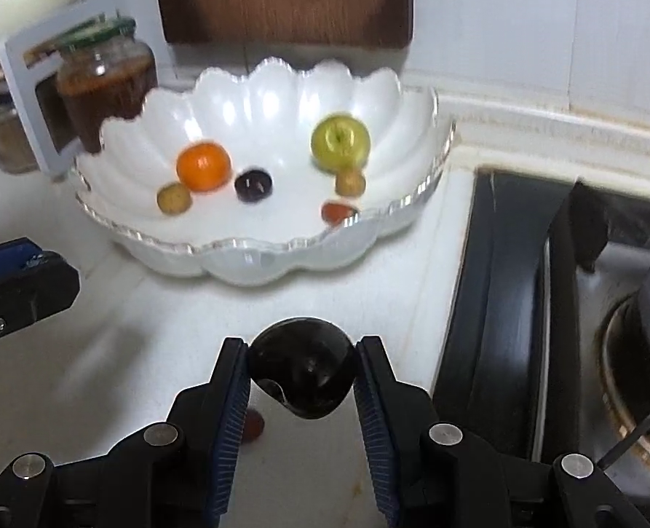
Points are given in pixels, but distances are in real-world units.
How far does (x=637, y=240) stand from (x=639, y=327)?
0.059 m

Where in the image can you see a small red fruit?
(253, 429)

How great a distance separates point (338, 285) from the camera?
28.5 centimetres

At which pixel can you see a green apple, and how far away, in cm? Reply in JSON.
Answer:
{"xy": [341, 143], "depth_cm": 33.8}

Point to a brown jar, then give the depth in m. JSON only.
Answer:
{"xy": [106, 85], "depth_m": 0.344}

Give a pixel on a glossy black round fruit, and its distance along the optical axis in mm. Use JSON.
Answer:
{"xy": [303, 369], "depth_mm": 109}

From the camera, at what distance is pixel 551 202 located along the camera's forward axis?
0.328m

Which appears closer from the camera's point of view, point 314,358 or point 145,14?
point 314,358

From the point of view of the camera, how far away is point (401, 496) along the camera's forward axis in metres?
0.071

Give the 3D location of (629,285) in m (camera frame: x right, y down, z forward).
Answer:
(0.203, 0.019, 0.249)

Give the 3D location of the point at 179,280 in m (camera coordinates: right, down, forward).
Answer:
(-0.100, 0.012, 0.299)

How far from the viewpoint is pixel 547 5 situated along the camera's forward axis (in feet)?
1.000

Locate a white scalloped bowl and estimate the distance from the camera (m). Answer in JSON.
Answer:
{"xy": [405, 121], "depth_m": 0.361}

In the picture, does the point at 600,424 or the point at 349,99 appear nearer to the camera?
the point at 600,424

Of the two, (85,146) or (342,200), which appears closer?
(342,200)

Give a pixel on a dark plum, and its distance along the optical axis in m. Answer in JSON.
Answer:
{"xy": [253, 185], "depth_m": 0.332}

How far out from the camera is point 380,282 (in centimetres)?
28.5

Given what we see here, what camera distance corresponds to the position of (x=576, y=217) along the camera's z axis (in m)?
0.247

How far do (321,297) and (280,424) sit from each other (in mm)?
89

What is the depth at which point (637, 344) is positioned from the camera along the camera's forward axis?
0.591 ft

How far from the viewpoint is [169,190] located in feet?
1.077

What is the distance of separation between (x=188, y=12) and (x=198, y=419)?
439 millimetres

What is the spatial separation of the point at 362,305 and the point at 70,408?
187 millimetres
